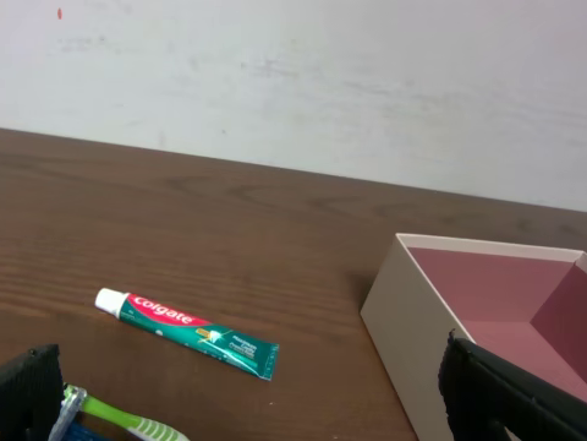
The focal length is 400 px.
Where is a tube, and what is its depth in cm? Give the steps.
Position in the image: (247, 353)
Endpoints: (95, 300), (274, 363)
Size in pixels = √((274 - 95)² + (363 - 300)²) = 190 px
Real size ≈ 14.6 cm
Depth = focal length · real size / size in pixels = 400 · 14.6 / 190 = 30.7 cm
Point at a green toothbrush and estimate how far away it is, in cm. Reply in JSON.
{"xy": [125, 418], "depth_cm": 24.0}
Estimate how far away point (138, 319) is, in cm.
30.3
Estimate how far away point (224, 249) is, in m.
0.42
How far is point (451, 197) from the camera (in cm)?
64.3
